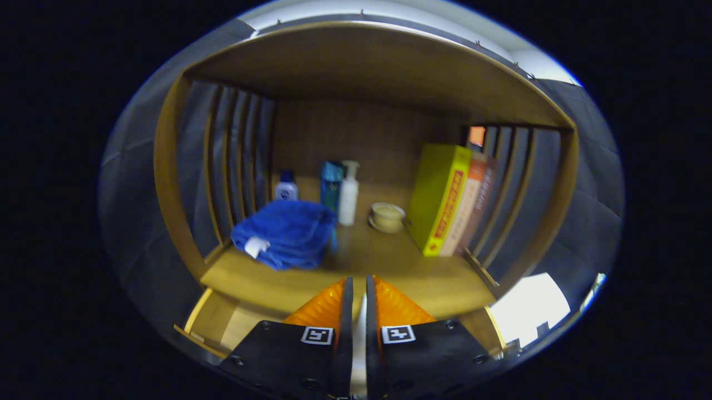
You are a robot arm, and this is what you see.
Prompt: dist the surface at (324, 228) to the white pump bottle at pixel (349, 194)? Use centimetres. Leave out the unit.
Response: 15.3

Prompt: How far is the counter at pixel (445, 283) from where the picture was taken? Use centimetres. Leave out the unit.
Response: 30.3

Prompt: Checking: how far is the shallow round cream dish at pixel (387, 216) from my camera right now? Use centimetres. Leave out the unit.
Response: 45.9

Prompt: Checking: how far is the white pump bottle at pixel (349, 194) from my camera right now? Use centimetres. Leave out the unit.
Response: 47.4

Prompt: For the surface at (359, 130) and the folded blue towel at pixel (286, 233), how much farther from the camera is the first? Use centimetres. Leave out the unit.
Response: 14.3

Prompt: What's the depth to the blue cap at pixel (286, 176)? Use centimetres. Leave out the unit.
Response: 46.4

Prompt: Answer this for the image: the surface at (450, 123) closer to the camera than the surface at (498, 164)? Answer yes or no.
Response: No.

